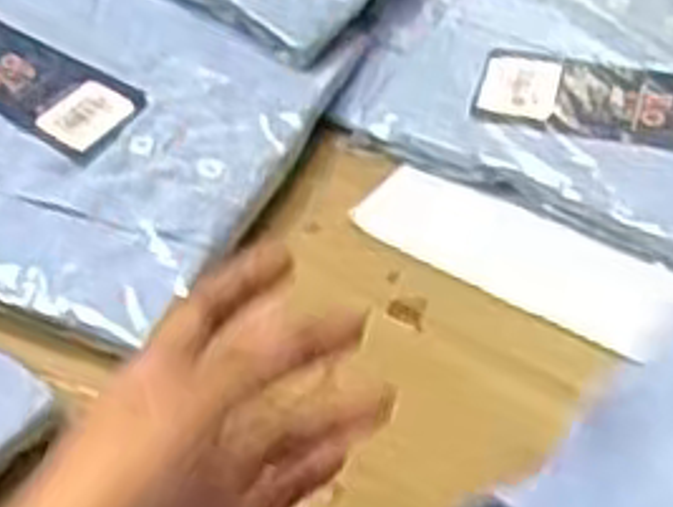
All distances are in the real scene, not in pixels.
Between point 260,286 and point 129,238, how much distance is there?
0.580ft

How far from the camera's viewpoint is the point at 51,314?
59.9cm

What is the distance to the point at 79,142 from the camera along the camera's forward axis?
2.129 feet

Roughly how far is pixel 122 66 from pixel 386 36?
124 millimetres

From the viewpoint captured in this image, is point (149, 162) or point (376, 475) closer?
point (376, 475)

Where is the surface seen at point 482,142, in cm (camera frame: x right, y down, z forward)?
(6.3, -4.7, 63.5)

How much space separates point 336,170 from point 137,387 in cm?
28.4

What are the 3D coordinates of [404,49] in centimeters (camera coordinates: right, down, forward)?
(3.2, -9.6, 69.9)

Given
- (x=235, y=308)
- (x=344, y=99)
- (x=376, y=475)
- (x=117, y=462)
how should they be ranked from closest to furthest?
(x=117, y=462), (x=235, y=308), (x=376, y=475), (x=344, y=99)

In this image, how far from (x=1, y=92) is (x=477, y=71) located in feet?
0.709

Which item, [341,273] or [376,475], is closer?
[376,475]

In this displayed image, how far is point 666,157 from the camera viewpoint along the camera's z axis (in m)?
0.629

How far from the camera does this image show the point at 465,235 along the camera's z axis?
25.51 inches

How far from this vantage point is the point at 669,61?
0.658 m

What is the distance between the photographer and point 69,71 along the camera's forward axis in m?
0.676

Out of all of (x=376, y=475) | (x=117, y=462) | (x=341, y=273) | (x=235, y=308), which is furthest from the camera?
(x=341, y=273)

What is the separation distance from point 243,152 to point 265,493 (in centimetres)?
23.7

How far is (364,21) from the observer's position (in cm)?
69.8

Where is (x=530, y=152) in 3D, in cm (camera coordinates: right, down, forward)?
(8.3, -4.3, 63.3)

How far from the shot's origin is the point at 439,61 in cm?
67.9

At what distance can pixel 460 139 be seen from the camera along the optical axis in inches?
25.20

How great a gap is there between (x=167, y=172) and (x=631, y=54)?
0.697 ft

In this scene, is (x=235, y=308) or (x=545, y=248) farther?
(x=545, y=248)
